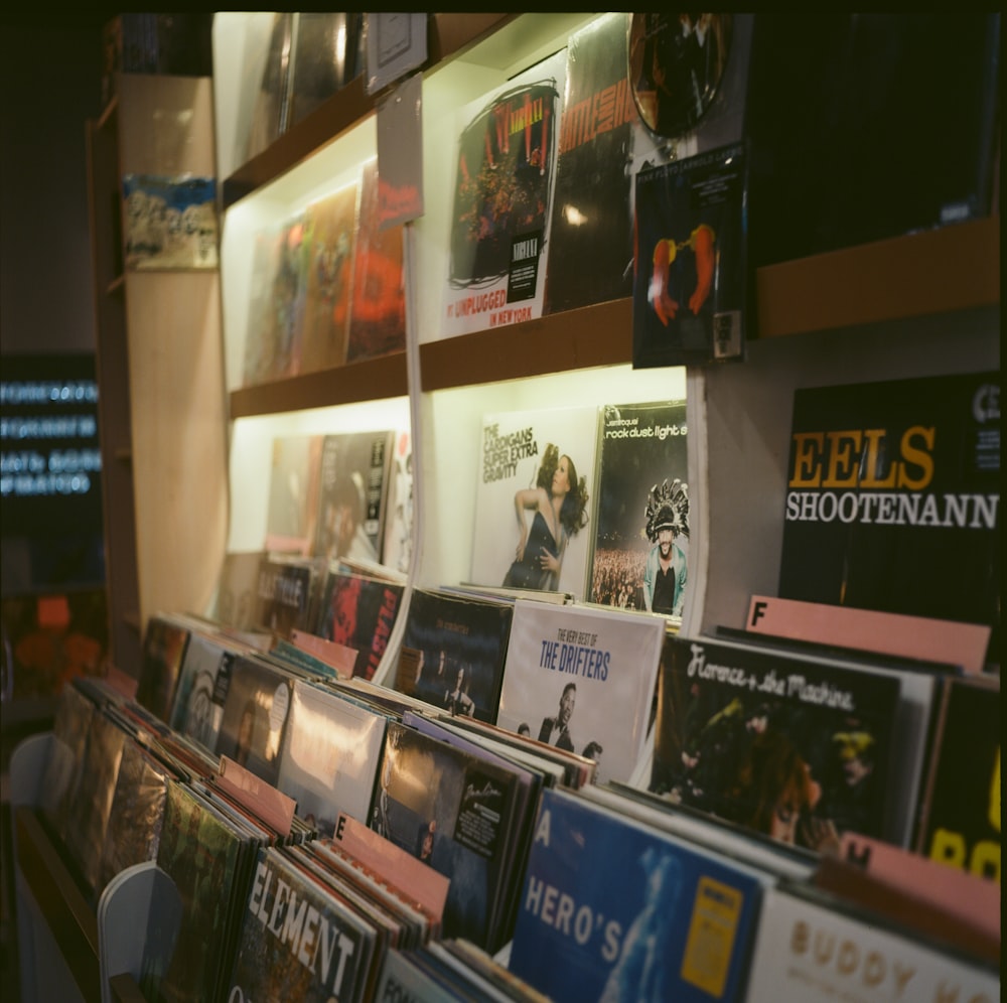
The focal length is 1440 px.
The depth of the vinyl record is 5.1 feet.
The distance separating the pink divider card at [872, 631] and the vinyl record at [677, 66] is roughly 2.1 feet.
